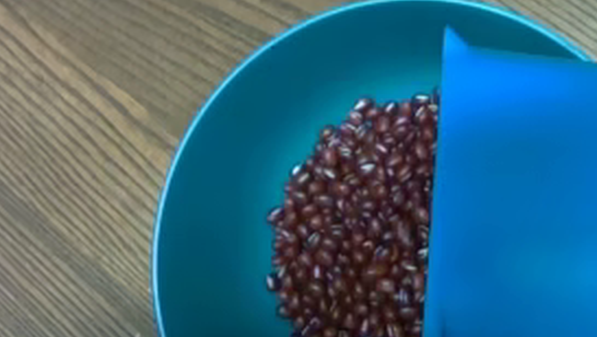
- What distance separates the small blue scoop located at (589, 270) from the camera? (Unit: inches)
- 3.8 in
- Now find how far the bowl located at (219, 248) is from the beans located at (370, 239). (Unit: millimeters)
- 56 mm
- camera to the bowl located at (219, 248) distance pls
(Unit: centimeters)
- 27.2 cm
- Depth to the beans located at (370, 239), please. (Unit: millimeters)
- 272 mm
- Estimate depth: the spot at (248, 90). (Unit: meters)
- 0.252 m
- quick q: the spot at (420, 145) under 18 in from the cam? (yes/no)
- yes
